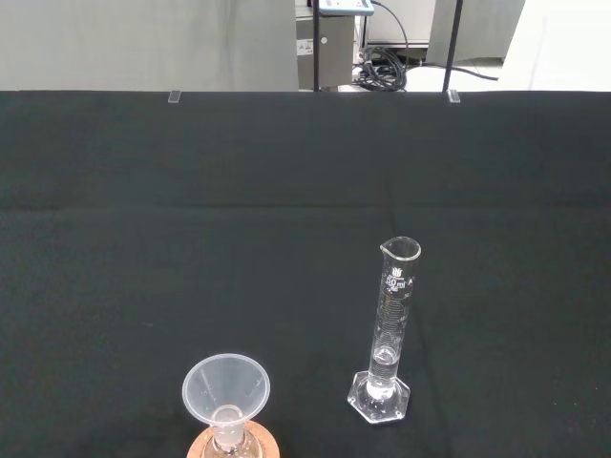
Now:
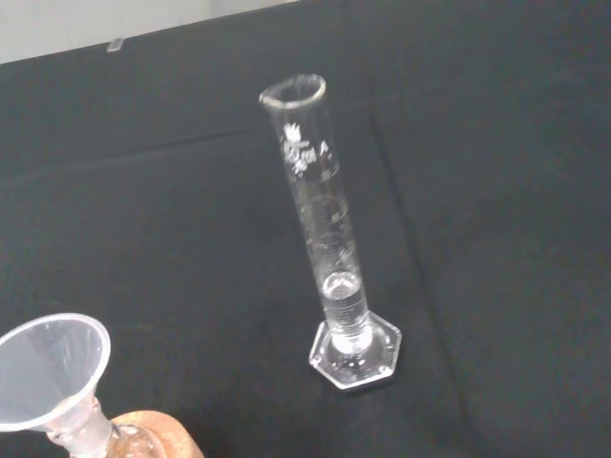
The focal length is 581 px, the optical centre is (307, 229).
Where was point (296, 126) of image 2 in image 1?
[400, 269]
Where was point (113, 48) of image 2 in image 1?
[172, 99]
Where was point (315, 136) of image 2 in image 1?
[407, 275]
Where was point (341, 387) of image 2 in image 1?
[369, 422]
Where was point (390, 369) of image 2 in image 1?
[402, 414]
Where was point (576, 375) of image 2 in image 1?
[519, 436]
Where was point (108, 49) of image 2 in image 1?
[168, 99]
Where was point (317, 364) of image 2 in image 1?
[353, 403]
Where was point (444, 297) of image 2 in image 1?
[439, 369]
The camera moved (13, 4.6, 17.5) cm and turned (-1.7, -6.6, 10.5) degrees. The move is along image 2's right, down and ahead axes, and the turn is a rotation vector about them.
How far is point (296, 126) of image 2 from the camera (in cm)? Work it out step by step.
In image 1: (400, 269)
Lens distortion: small
Without the rotation = (400, 269) rotated by (1.7, 6.6, -10.5) degrees = (474, 228)
Parallax in x = 474 - 296 = 178 px
Pixels from centre = 474 - 307 = 167 px
Depth = (focal length × move right - pixels from centre × move ahead) / parallax = (581 × 13 - 167 × 17.5) / 178 = (7553 - 2922.5) / 178 = 4630.5 / 178 = 26.0 cm
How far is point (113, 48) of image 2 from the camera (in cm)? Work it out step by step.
In image 1: (172, 99)
Lens distortion: small
Without the rotation = (172, 99) rotated by (1.7, 6.6, -10.5) degrees = (218, 104)
Parallax in x = 218 - 113 = 105 px
Pixels from centre = 218 - 307 = -89 px
Depth = (focal length × move right - pixels from centre × move ahead) / parallax = (581 × 13 - (-89) × 17.5) / 105 = (7553 - (-1557.5)) / 105 = 9110.5 / 105 = 86.8 cm
